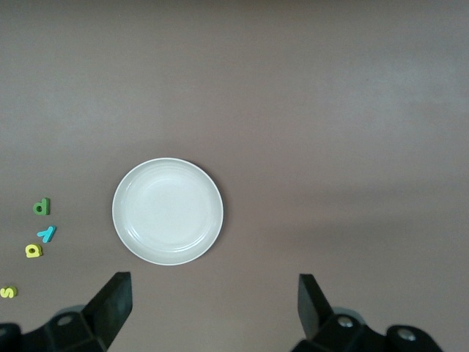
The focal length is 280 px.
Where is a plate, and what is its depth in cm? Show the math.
Pixel: (166, 203)
Edges: (112, 211), (223, 211)
Size in the image = 223 − 112 = 111 px
Actual size ≈ 19.8 cm
Depth = focal length × actual size / size in the image = 280 × 19.8 / 111 = 49.9 cm
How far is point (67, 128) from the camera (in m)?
0.509
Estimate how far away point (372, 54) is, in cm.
50.5
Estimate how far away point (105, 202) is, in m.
0.528
